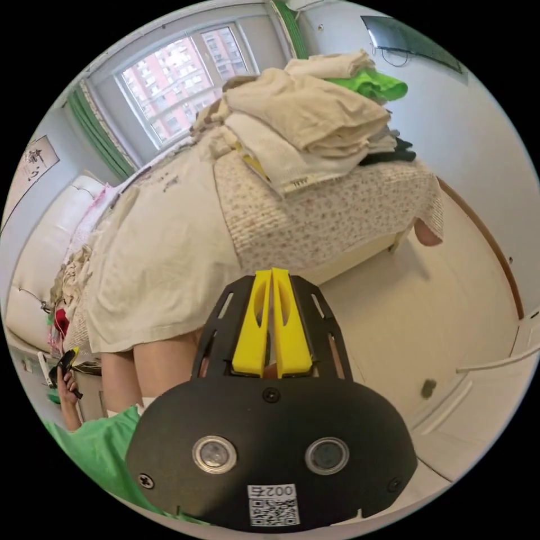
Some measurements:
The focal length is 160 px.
What's the distance to point (274, 259) from the camera position?
=> about 36.4 centimeters
How far apart, point to point, are point (369, 393) and point (381, 197)?
=> about 43.6 centimeters
Need depth of point (369, 393) from the camera.
=> about 4.2 centimeters
Guess how far point (317, 398) is from the lens.
=> about 4.3 centimeters
Looking at this photo, what's the depth of point (171, 322)?
=> about 28.5 centimeters
Point (247, 143) is how far from the camera?
=> about 22.1 centimeters
How far is it from point (247, 143) over to point (274, 259)?
=> about 24.8 centimeters
Would point (262, 263) be more than 90 centimeters from the camera in this shot? Write 1 for yes and 0 for no.
=> 0
